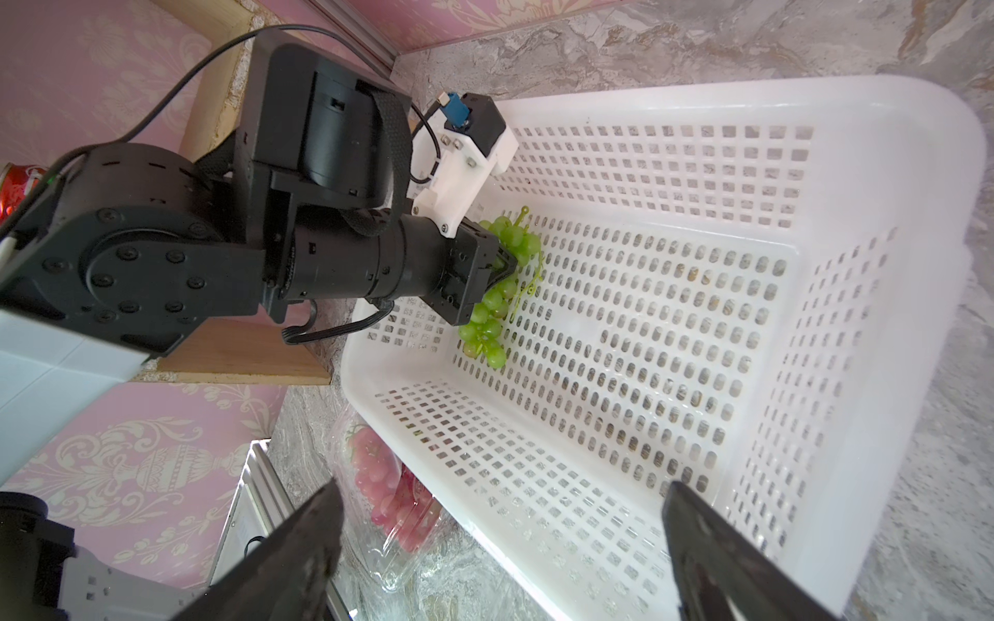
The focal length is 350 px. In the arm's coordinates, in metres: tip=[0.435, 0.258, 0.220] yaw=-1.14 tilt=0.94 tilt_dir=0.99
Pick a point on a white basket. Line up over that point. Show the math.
White basket: pixel (726, 335)
Going straight down, the gripper lands at: (663, 450)
Gap right in the picture: about 0.051 m
Gap up in the picture: about 0.072 m
Picture right, in the arm's axes = (cos(yaw), sin(yaw)) = (cos(-1.14), sin(-1.14)) = (0.418, -0.909)
Picture up, in the arm's axes = (-sin(yaw), cos(yaw)) = (0.909, 0.418)
Move = gap right * picture right + gap up * picture up = 0.051 * (0.418, -0.909) + 0.072 * (0.909, 0.418) = (0.087, -0.016) m
Target = tip + move = (0.435, 0.258) + (0.087, -0.016) = (0.522, 0.242) m
Length of the move = sqrt(0.087^2 + (-0.016)^2) = 0.088 m
Lined up before the move (within 0.02 m)? 0.088 >= 0.02, so no
